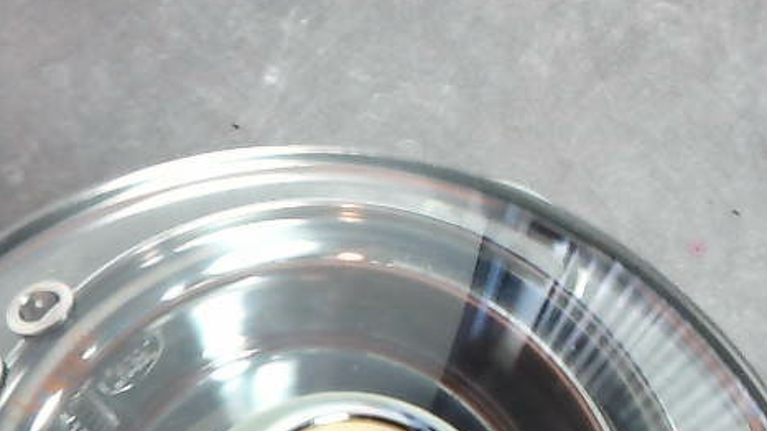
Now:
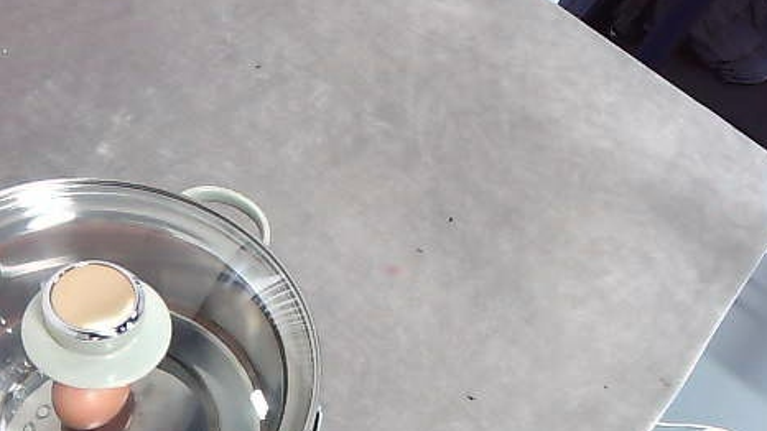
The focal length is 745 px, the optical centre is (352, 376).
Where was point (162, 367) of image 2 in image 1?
out of view
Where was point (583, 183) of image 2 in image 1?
out of view
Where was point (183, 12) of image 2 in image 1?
out of view
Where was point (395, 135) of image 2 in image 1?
[687, 22]
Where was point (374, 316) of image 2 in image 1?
hidden
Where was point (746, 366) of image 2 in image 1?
out of view
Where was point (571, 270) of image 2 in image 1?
out of view
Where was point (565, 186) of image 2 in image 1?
out of view
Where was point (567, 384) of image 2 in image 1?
out of view
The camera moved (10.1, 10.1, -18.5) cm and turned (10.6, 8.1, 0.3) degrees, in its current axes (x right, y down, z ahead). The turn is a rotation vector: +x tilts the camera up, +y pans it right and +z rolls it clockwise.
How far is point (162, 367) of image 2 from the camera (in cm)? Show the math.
Same point in image 1: out of view, so can't triangulate
Depth ≈ 52.3 cm
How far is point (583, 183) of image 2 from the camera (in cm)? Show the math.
Same point in image 1: out of view, so can't triangulate
Depth ≈ 75.4 cm
